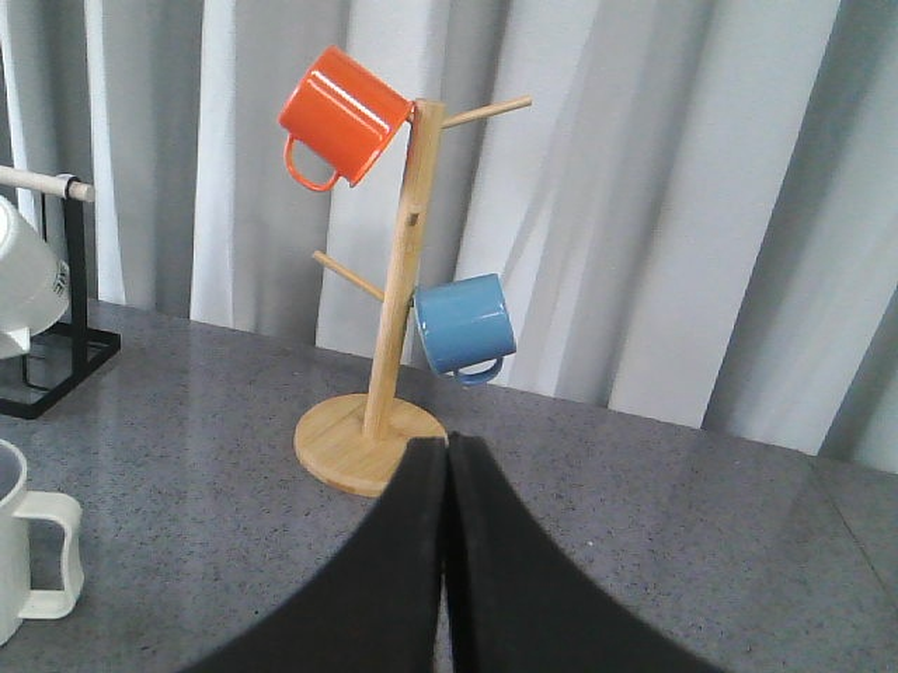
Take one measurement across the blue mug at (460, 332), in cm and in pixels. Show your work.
Physical span ≈ 6.7 cm
Opposite edges: (423, 341), (509, 322)
Apparent span = sqrt((509 - 423)^2 + (341 - 322)^2) = 88 px
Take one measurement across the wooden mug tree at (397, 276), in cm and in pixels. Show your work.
Physical span ≈ 29.1 cm
Opposite edges: (342, 490), (442, 103)
Apparent span = sqrt((442 - 342)^2 + (490 - 103)^2) = 400 px
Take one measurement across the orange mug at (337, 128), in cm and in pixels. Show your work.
Physical span ≈ 6.7 cm
Opposite edges: (292, 95), (377, 158)
Apparent span = sqrt((377 - 292)^2 + (158 - 95)^2) = 106 px
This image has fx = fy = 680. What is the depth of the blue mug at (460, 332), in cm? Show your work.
Depth = focal length * physical span / apparent span = 680 * 6.7 / 88 = 51.8 cm
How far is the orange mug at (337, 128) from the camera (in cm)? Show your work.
Depth = focal length * physical span / apparent span = 680 * 6.7 / 106 = 43.0 cm
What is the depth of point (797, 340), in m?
0.641
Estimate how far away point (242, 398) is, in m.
0.609
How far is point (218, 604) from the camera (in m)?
0.416
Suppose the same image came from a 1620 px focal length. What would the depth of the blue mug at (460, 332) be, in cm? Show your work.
Depth = focal length * physical span / apparent span = 1620 * 6.7 / 88 = 123.3 cm
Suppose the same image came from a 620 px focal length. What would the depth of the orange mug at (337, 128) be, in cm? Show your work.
Depth = focal length * physical span / apparent span = 620 * 6.7 / 106 = 39.2 cm
